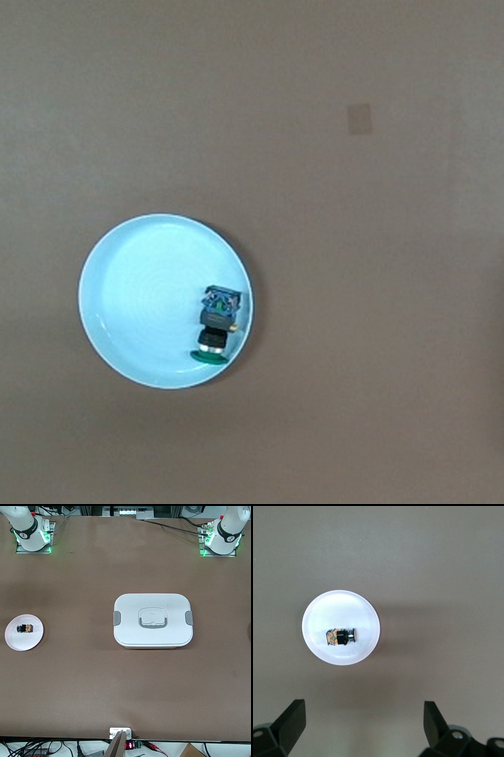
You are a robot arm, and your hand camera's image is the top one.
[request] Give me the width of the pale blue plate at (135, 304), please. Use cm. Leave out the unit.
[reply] 18.5
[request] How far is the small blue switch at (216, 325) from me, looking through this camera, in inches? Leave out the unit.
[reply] 23.3
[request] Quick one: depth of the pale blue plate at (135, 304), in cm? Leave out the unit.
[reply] 61.8
